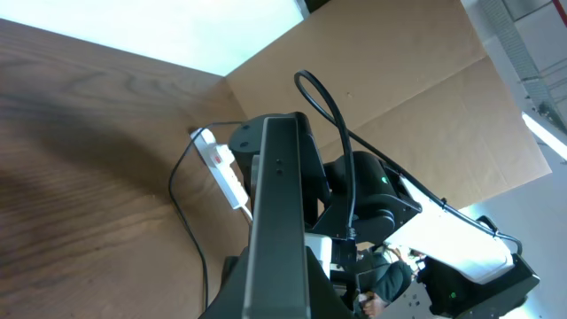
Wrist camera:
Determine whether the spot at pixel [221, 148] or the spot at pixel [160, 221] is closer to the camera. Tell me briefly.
the spot at pixel [160, 221]
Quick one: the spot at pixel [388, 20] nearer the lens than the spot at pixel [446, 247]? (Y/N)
N
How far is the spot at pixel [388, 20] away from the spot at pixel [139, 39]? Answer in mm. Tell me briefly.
Just about 718 millimeters.
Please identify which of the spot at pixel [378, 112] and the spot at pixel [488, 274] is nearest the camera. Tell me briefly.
The closer one is the spot at pixel [488, 274].
